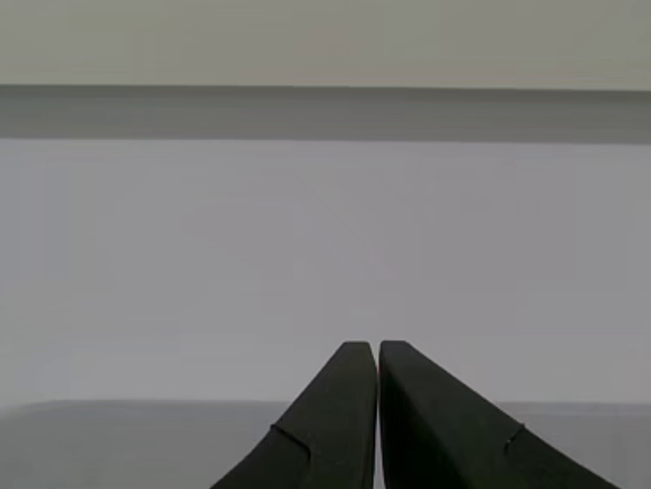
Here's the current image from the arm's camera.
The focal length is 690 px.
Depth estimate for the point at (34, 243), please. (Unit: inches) 21.9 inches
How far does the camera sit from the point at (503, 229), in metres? 0.561 metres
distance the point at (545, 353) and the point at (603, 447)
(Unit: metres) 0.090 metres
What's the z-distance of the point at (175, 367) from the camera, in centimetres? 60.6 centimetres
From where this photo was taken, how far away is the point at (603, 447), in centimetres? 56.8 centimetres
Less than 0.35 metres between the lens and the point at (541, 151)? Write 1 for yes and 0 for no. 0
